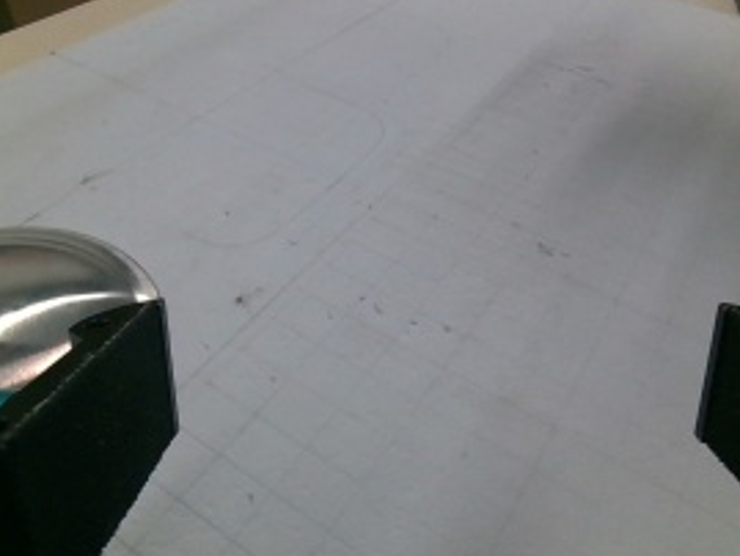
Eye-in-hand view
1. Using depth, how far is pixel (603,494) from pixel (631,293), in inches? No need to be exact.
4 in
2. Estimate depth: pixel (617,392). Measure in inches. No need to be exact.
Looks like 9 in.
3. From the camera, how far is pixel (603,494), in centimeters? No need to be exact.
Its depth is about 21 cm.
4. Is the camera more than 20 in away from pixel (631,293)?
No
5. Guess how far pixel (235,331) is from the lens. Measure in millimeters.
Roughly 247 mm.
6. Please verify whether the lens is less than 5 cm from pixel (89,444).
No
